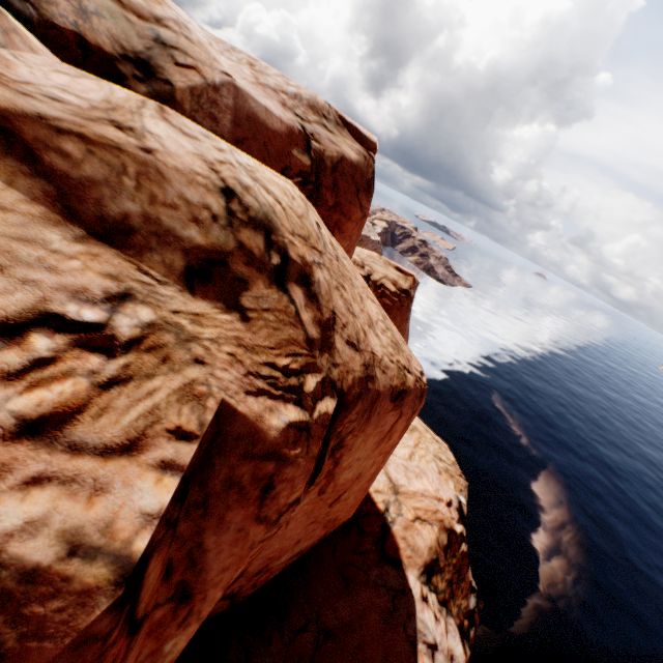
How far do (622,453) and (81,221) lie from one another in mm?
93930

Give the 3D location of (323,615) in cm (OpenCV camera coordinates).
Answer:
(-28, 1025, 1195)

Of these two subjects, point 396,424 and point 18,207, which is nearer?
point 18,207

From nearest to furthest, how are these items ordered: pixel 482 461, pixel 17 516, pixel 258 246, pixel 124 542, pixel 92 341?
pixel 17 516, pixel 124 542, pixel 92 341, pixel 258 246, pixel 482 461

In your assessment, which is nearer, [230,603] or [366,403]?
[366,403]

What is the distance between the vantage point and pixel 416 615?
1260cm

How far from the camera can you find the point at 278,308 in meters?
5.86

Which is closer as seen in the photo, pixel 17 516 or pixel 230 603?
pixel 17 516

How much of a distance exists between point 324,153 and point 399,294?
2052 cm

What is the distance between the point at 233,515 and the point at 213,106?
30.5 ft

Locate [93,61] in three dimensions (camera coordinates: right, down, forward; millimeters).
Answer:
(-4393, -4986, 6125)

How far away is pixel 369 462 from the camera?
10859 mm

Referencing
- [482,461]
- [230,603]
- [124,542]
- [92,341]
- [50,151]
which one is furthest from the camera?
[482,461]

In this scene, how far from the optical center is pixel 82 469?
2.85m

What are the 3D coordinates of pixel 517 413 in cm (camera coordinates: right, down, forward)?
(3541, 1568, 6312)

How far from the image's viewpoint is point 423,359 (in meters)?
65.1

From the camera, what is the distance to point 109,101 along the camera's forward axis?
193 inches

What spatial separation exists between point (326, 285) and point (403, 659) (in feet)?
43.9

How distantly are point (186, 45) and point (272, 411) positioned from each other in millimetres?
9456

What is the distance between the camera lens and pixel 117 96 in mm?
5059

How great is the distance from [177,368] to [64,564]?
1.93 m

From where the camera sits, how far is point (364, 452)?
32.1 feet

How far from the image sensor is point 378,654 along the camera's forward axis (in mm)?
11539
